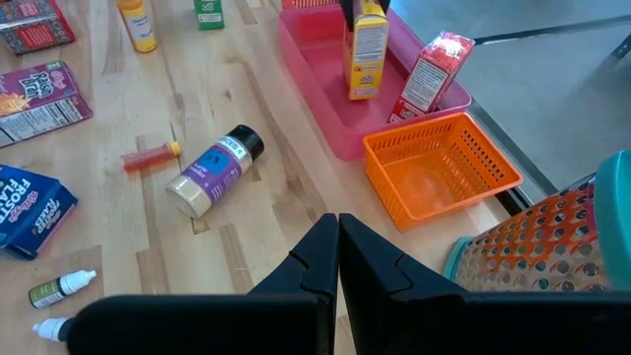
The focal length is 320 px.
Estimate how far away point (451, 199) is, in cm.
39.6
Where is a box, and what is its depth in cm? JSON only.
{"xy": [42, 102], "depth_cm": 36.5}
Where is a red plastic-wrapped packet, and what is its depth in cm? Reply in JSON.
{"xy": [444, 54], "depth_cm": 35.1}
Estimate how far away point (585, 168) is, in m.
1.655
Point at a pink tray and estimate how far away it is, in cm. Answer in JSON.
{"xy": [320, 59], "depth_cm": 52.6}
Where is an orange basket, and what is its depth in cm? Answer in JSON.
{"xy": [437, 166], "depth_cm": 42.4}
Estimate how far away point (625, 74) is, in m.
2.199
